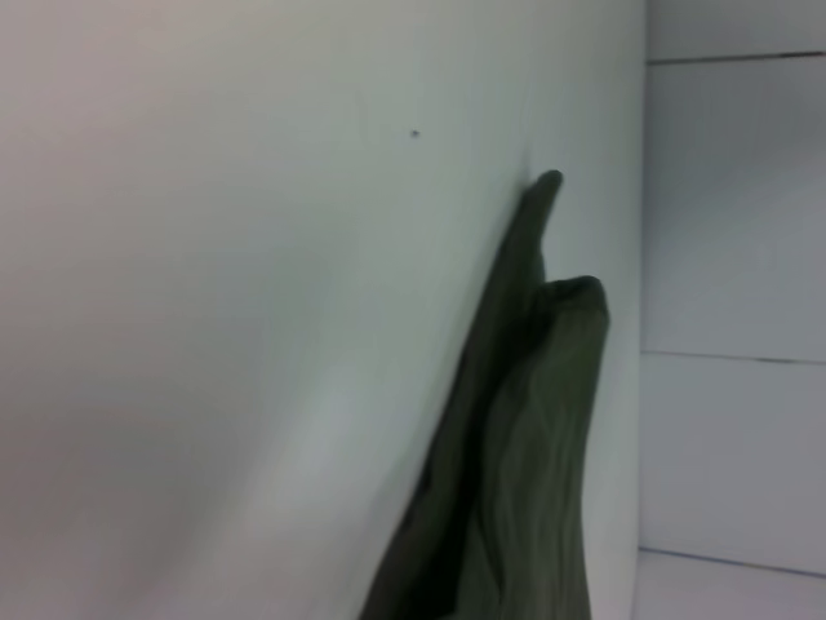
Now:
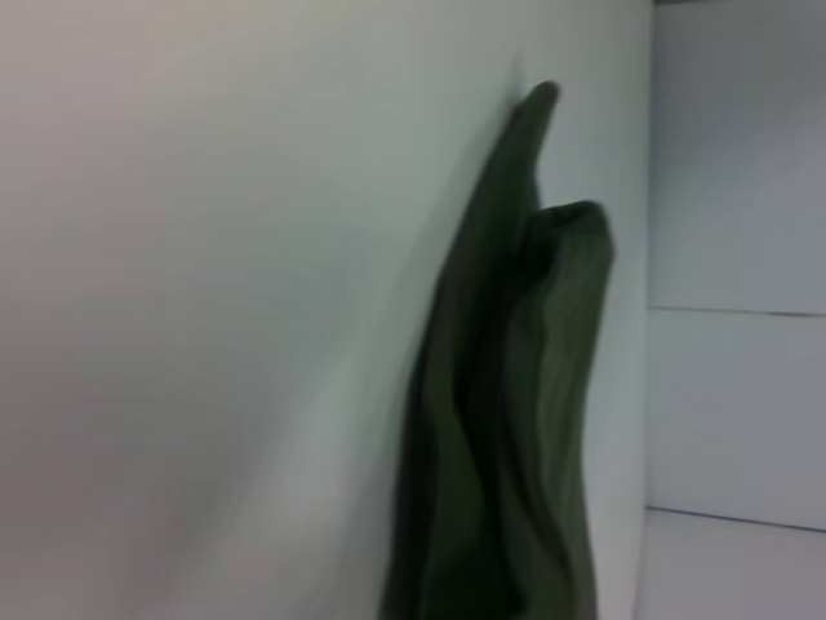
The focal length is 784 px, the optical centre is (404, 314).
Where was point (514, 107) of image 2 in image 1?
[523, 191]
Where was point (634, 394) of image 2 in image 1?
[628, 437]
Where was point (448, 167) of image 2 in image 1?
[472, 251]
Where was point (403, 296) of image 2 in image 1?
[437, 364]
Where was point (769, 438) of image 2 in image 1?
[759, 481]
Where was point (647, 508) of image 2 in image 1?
[640, 549]
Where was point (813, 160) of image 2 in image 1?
[797, 217]
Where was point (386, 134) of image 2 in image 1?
[428, 234]
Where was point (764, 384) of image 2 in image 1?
[753, 428]
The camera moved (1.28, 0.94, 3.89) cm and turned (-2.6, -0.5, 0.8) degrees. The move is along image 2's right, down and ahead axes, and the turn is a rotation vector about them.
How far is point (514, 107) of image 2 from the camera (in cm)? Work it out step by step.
In image 1: (523, 191)
Lens distortion: small
With the camera's turn undone = (523, 191) rotated by (2.6, 0.5, -0.8) degrees = (529, 152)
Parallax in y = 152 - 107 = 45 px
Pixels from centre = 152 - 314 = -162 px
Depth = (focal length * move down - pixels from centre * move ahead) / parallax = (784 * 0.94 - (-162) * 3.89) / 45 = (736.96 - (-630.18)) / 45 = 1367.14 / 45 = 30.4 cm
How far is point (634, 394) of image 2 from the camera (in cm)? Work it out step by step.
In image 1: (628, 437)
Lens distortion: small
With the camera's turn undone = (628, 437) rotated by (2.6, 0.5, -0.8) degrees = (636, 398)
Parallax in y = 398 - 394 = 4 px, too small to triangulate
Estimated depth ~ 93.4 cm
